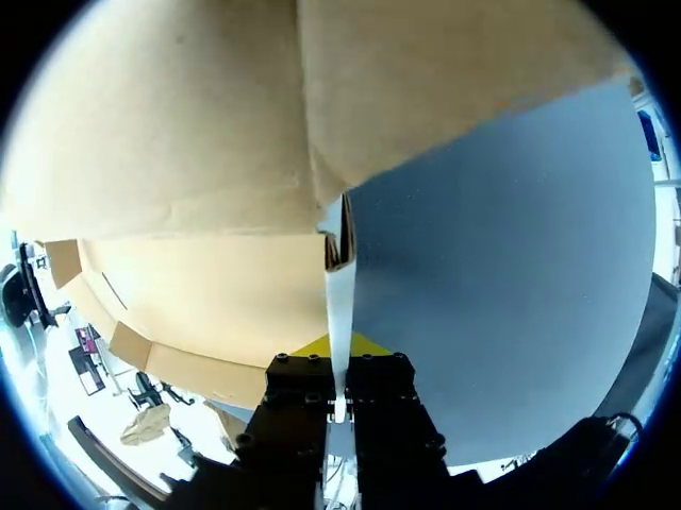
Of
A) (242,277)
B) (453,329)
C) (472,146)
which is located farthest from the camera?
(453,329)

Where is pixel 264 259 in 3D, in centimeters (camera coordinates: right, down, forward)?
(-3.8, 0.2, 10.3)

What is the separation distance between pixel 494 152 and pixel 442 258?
0.095 meters

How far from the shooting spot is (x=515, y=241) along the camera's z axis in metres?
0.134

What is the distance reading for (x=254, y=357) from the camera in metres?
0.137

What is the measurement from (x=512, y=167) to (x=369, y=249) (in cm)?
13.3

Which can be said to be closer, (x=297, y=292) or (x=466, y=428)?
(x=297, y=292)

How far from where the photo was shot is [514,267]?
13.6 cm

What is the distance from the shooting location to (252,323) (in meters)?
0.121

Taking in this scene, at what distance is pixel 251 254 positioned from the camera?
102mm

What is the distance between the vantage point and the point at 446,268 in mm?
153

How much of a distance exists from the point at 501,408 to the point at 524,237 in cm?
17.9

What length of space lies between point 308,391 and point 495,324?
0.157 m

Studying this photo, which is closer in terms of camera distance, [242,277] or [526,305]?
[242,277]

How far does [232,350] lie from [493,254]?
0.661 ft

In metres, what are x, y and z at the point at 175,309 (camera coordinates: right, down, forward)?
(-0.115, 0.037, 0.119)

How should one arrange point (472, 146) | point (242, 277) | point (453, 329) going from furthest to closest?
1. point (453, 329)
2. point (472, 146)
3. point (242, 277)

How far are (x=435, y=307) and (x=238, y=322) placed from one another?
13.9 centimetres

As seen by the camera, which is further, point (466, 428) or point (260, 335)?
point (466, 428)

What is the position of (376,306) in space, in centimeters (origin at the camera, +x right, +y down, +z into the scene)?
(2.6, 4.0, 17.1)

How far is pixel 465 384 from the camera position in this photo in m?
0.158

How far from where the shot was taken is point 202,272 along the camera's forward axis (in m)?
0.106

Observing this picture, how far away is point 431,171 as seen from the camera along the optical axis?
146 mm
